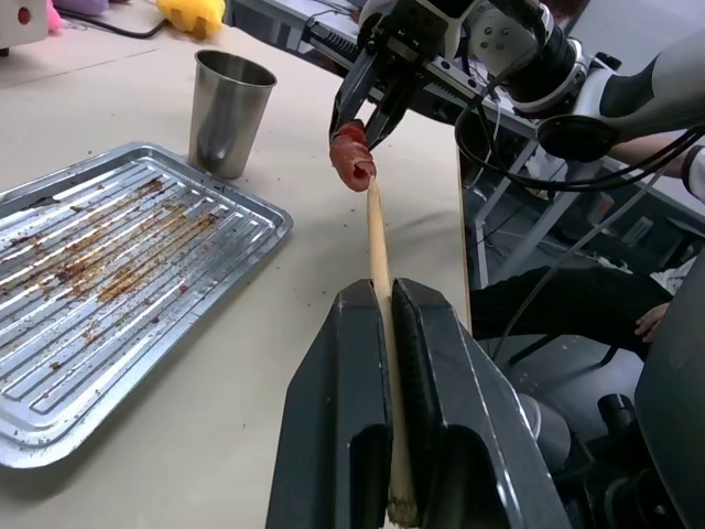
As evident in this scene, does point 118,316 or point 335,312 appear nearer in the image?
point 335,312

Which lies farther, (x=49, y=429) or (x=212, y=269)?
(x=212, y=269)

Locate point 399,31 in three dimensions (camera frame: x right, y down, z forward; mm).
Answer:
(31, -145, 267)

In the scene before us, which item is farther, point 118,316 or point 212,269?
point 212,269

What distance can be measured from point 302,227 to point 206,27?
42.7 cm

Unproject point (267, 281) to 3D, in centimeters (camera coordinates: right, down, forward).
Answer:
(-5.4, 1.0, 28.8)

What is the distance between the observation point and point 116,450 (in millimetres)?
178

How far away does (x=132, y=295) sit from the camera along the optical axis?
0.23 meters

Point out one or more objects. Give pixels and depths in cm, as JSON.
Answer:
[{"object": "cup", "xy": [229, 110], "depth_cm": 32.5}]

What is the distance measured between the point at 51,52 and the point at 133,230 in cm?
29.5

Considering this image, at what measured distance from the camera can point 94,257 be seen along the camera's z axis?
246mm

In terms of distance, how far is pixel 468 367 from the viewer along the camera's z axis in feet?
0.22

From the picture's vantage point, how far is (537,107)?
0.37 metres

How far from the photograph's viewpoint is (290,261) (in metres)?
0.31

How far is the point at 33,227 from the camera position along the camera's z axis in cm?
24.7

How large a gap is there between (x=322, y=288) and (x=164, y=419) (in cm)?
13.7

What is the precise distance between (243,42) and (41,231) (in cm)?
55.9

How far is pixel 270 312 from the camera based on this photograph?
268 mm
